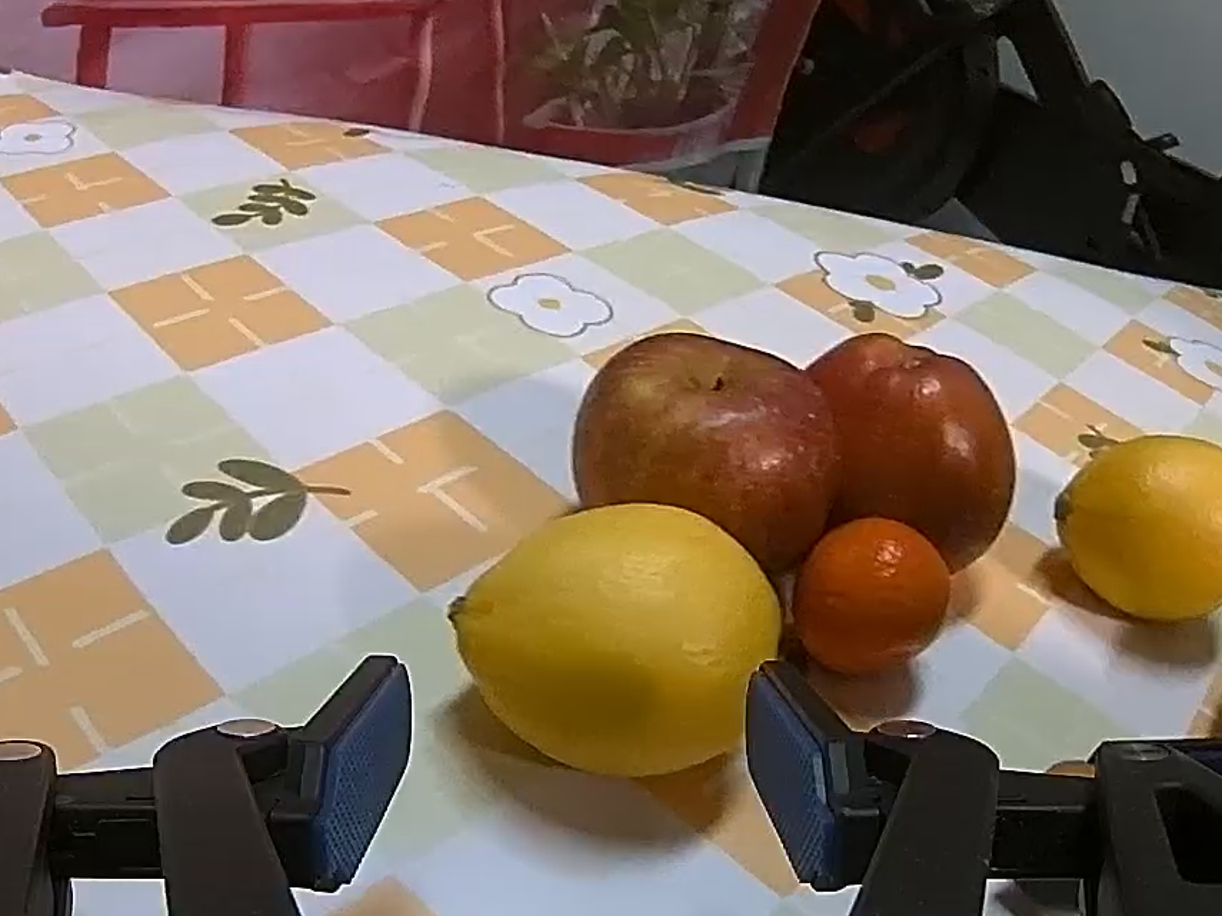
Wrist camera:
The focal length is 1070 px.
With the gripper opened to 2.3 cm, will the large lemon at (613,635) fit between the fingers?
no
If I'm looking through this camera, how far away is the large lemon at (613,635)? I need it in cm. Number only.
19
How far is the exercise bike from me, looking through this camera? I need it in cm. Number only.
137
